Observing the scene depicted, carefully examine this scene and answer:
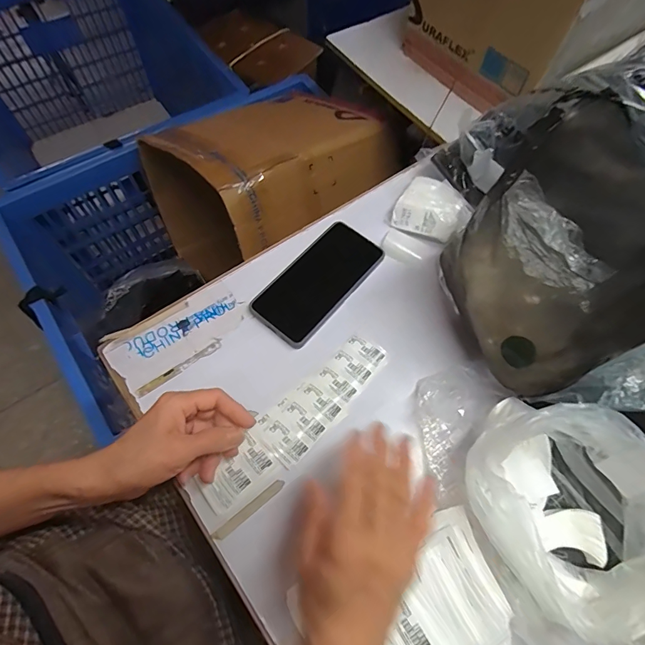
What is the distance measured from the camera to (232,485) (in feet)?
1.204

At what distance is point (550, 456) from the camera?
369 millimetres

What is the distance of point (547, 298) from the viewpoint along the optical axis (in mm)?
315

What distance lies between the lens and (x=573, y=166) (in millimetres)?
378

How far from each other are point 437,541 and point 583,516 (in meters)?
0.120

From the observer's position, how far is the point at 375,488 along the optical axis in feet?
0.926

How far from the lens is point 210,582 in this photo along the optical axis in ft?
1.320

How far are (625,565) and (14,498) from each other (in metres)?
0.456

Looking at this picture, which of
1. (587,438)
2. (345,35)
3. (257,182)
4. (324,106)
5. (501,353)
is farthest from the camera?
(324,106)

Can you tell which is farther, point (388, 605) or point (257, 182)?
point (257, 182)

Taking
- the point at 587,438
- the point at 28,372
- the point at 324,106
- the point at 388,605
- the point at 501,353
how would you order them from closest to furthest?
the point at 388,605 < the point at 587,438 < the point at 501,353 < the point at 324,106 < the point at 28,372

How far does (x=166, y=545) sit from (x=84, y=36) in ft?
5.242

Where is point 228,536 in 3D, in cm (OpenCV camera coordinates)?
(-8.4, 19.2, 35.6)

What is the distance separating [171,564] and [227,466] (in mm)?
121

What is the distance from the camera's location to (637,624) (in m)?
0.275

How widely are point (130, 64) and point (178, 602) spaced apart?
1714 mm

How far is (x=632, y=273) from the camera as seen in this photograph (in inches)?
10.53

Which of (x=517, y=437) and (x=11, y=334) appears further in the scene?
(x=11, y=334)

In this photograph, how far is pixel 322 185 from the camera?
0.777 m

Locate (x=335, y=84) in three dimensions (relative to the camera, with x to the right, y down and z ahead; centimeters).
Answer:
(3.9, -72.3, 120.1)

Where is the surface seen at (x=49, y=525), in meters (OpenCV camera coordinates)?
(-0.276, 0.206, 0.400)

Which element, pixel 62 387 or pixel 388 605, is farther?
pixel 62 387

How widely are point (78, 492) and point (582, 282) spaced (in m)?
0.415
